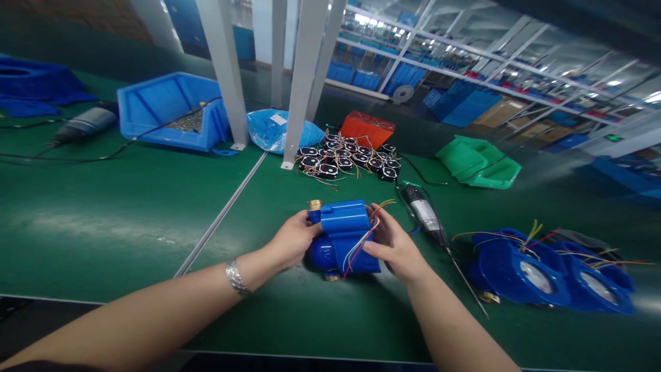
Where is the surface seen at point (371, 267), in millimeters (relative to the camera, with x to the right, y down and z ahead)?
(64, 143, 217)

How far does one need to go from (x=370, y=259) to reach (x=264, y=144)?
40.7 centimetres

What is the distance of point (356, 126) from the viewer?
530 millimetres

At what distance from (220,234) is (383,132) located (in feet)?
1.820

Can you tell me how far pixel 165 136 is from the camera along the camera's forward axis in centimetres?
34.5

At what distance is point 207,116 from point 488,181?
82.8 centimetres

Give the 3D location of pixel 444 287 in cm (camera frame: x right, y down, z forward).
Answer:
(14.6, 16.2, 19.7)

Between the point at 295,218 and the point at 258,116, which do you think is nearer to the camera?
the point at 295,218

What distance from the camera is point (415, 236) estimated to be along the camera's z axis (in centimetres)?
37.5

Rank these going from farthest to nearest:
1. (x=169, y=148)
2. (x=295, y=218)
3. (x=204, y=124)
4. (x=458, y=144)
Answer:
(x=458, y=144) > (x=169, y=148) > (x=204, y=124) > (x=295, y=218)

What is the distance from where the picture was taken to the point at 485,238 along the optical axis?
31.8cm

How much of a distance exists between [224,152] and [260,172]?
4.80 inches

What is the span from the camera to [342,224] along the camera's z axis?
8.10 inches

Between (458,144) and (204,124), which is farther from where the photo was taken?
(458,144)

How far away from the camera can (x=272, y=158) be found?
442mm

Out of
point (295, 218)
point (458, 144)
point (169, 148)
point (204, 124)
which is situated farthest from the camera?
point (458, 144)

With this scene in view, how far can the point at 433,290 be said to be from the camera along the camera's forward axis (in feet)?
0.631

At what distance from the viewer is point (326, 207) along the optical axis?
220mm

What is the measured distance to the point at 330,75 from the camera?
3.475 m

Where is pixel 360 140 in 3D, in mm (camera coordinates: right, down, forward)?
(128, -208, 554)

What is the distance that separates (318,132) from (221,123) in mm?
254

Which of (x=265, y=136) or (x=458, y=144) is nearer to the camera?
(x=265, y=136)

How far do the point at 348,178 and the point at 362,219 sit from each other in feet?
0.886
